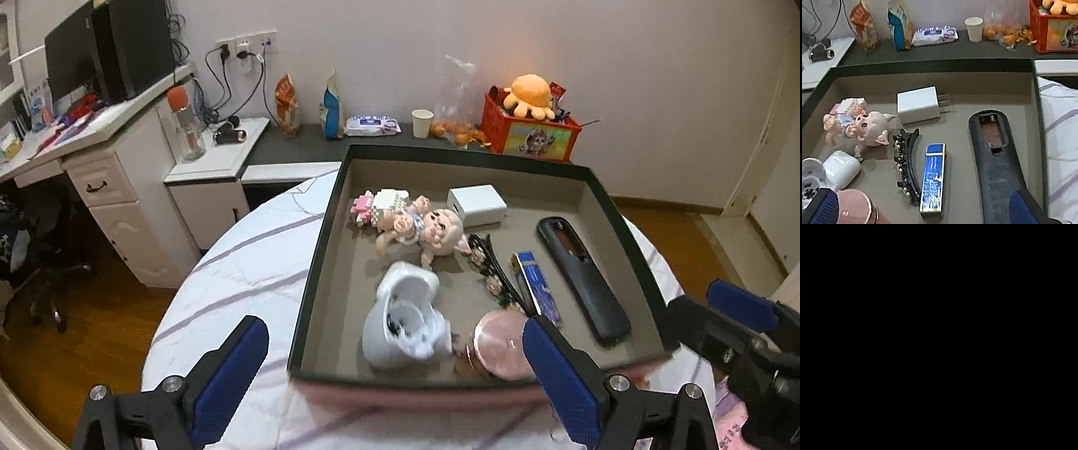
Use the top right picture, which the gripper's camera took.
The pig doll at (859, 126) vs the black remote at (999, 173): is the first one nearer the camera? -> Nope
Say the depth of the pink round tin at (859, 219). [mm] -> 186 millimetres
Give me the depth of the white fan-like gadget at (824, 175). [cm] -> 23.7 centimetres
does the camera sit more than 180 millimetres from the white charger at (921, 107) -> Yep
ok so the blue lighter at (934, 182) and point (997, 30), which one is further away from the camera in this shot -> Point (997, 30)
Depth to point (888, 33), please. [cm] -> 121.8 centimetres
